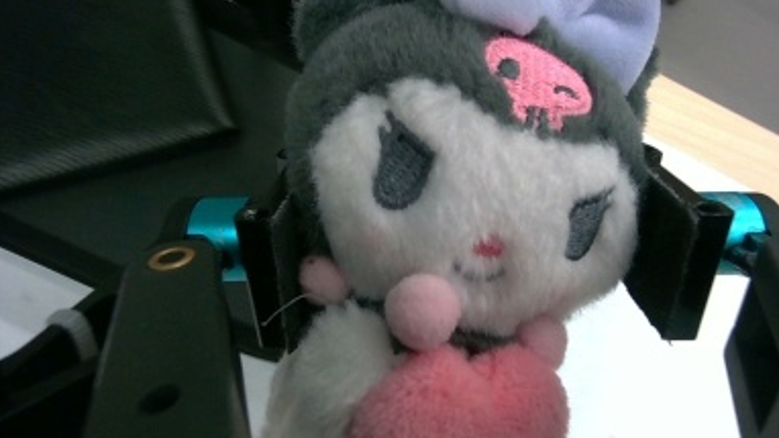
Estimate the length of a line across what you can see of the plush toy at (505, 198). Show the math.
Physical size ≈ 6.6 cm
Edge pixels: (290, 183), (636, 208)
Apparent size = √((636 − 290)² + (208 − 183)²) = 347 px
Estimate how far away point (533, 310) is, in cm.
7.7
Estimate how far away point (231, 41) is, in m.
0.220
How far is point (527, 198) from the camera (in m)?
0.073
